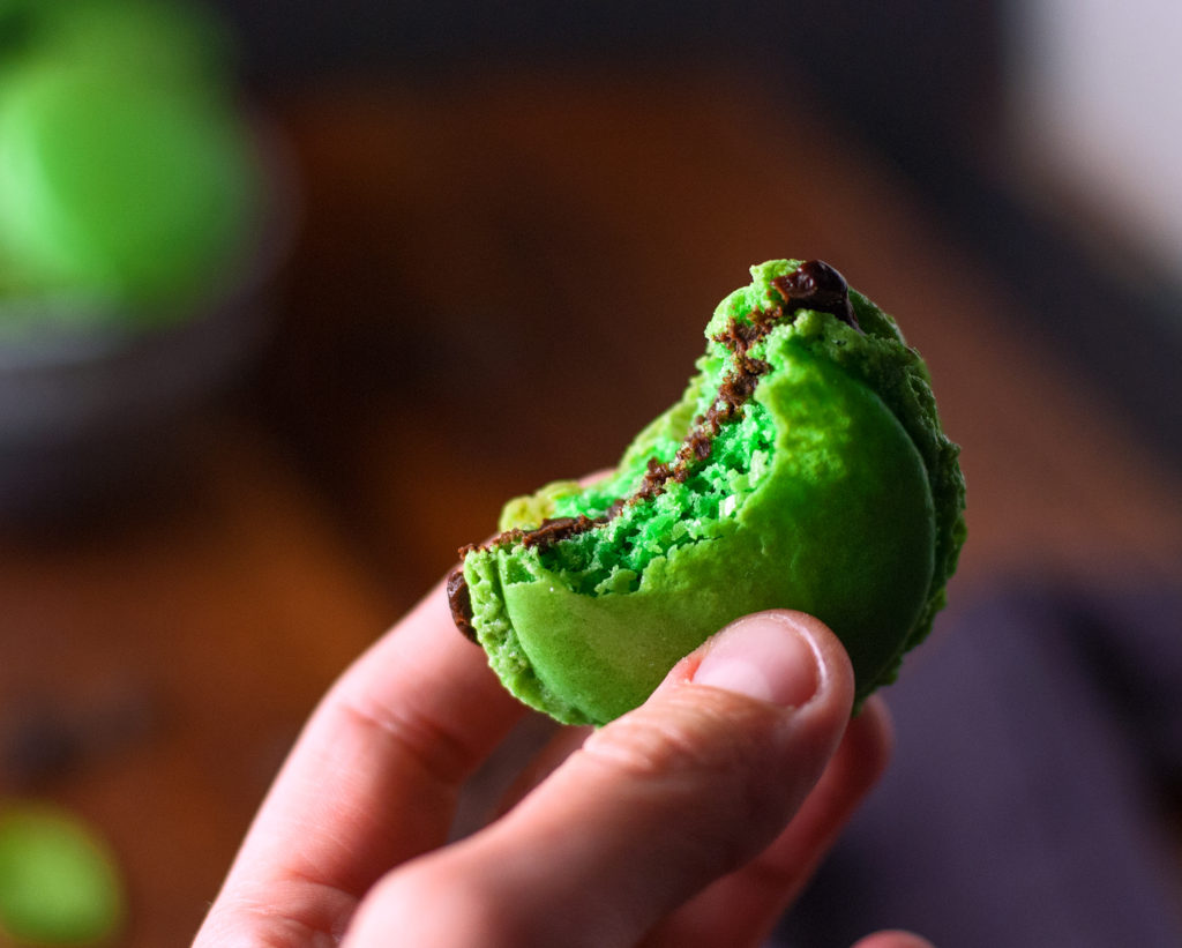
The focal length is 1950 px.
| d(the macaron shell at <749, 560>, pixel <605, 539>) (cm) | 1.7 |
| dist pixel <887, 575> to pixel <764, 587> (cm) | 1.3 |
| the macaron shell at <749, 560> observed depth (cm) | 19.5 |
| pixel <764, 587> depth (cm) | 19.6 |
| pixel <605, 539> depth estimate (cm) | 20.3 |
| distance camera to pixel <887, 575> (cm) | 19.9 |
